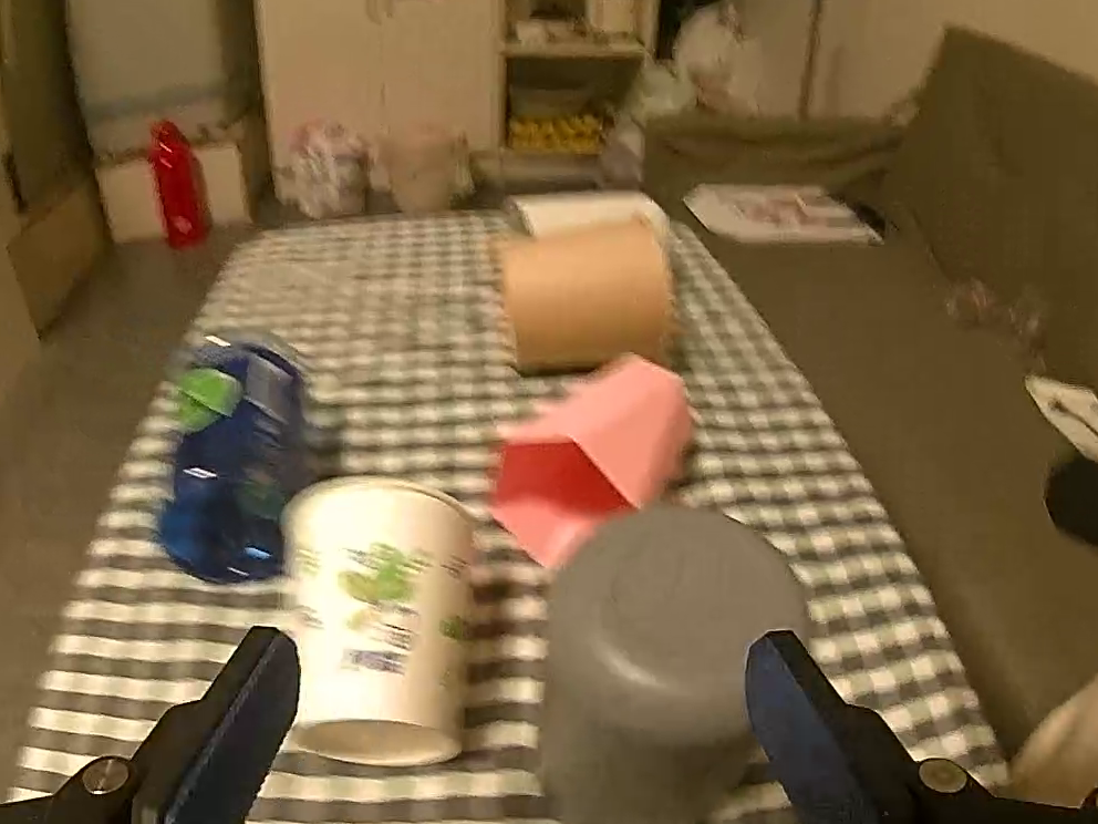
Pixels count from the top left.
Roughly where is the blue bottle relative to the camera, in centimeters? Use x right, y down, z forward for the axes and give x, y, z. (-11.0, -0.2, 24.8)
